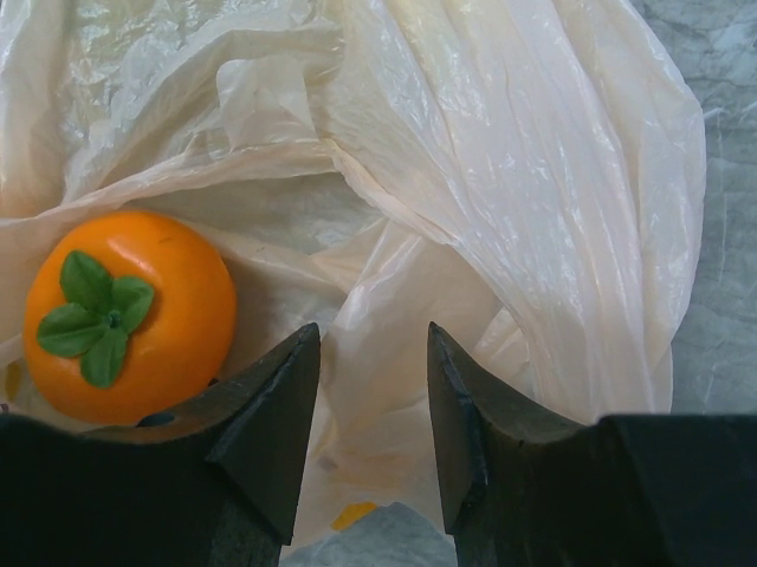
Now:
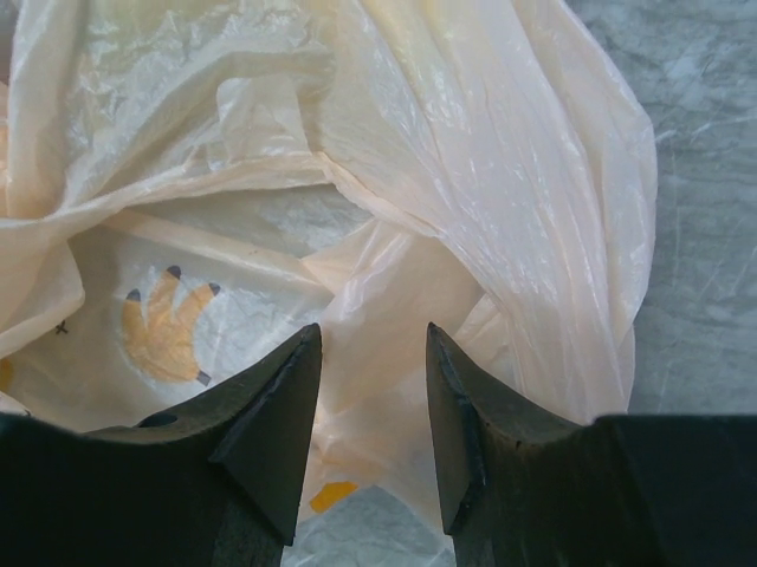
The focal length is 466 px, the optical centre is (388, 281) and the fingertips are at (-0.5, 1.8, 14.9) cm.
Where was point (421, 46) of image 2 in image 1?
[433, 23]
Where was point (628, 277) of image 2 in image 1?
[666, 291]
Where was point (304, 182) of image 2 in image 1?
[312, 171]
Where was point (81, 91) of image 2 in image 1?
[72, 81]
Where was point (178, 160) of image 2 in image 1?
[177, 149]
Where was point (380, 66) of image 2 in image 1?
[388, 48]
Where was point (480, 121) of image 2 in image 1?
[500, 110]
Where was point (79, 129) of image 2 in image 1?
[74, 122]
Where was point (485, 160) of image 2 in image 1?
[505, 155]
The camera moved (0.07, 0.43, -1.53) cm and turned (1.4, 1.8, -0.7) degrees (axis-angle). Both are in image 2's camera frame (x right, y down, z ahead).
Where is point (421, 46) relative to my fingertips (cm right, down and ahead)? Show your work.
Same point in image 1: (433, 23)
Lens distortion: small
Without the rotation = (433, 23) rotated by (-1.4, -1.8, 0.7) degrees = (421, 39)
Parallax in y = 39 - 46 = -7 px, too small to triangulate
Depth by eye ≈ 15.8 cm
Right of the camera = (x - centre x) · depth / focal length = (421 - 388) · 15.8 / 466 = 1.1 cm
Down from the camera = (y - centre y) · depth / focal length = (46 - 281) · 15.8 / 466 = -8.0 cm
Offset = (right, down, depth) - fingertips = (1.1, -8.0, 15.8) - (-0.5, 1.8, 14.9) = (1.6, -9.8, 0.9) cm
Between the fingers? no
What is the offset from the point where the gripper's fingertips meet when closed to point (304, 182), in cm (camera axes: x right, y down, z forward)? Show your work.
Same point in image 1: (312, 171)
Lens distortion: small
Without the rotation = (312, 171) rotated by (-1.4, -1.8, 0.7) degrees = (299, 181)
Parallax in x = 299 - 304 = -5 px, too small to triangulate
Depth by eye ≈ 18.8 cm
Right of the camera = (x - centre x) · depth / focal length = (304 - 388) · 18.8 / 466 = -3.4 cm
Down from the camera = (y - centre y) · depth / focal length = (182 - 281) · 18.8 / 466 = -4.0 cm
Offset = (right, down, depth) - fingertips = (-3.4, -4.0, 18.8) - (-0.5, 1.8, 14.9) = (-2.9, -5.8, 3.9) cm
Between the fingers? no
